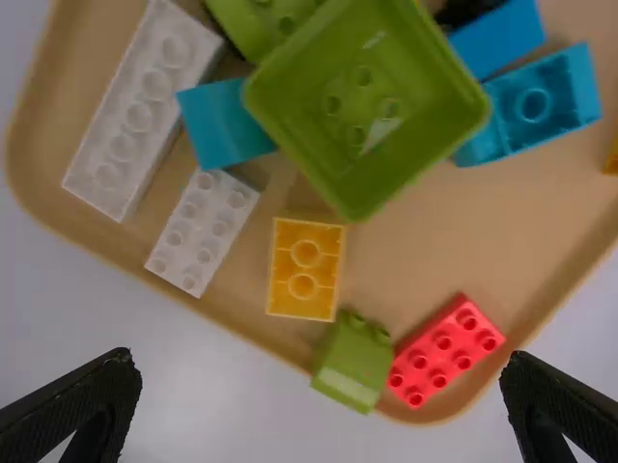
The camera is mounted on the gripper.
how far to the yellow brick from the fingertips
(in m) Roughly is fine.
0.08m.
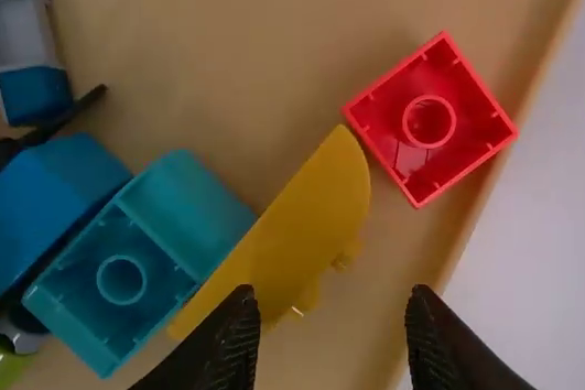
how far to the red block from the fingertips
(in m) Roughly is fine.
0.05m.
